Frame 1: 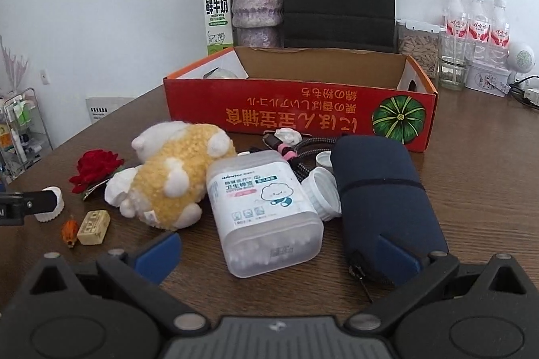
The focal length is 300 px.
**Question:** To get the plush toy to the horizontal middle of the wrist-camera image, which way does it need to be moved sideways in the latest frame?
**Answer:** right

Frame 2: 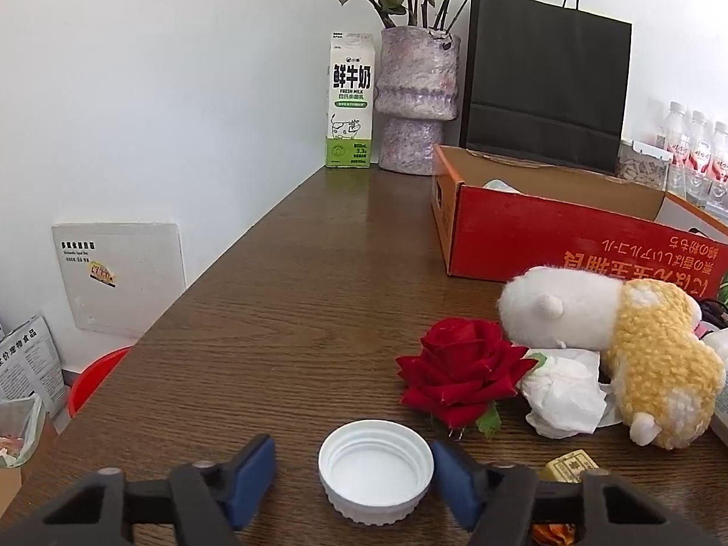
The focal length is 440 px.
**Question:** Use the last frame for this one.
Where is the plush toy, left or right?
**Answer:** right

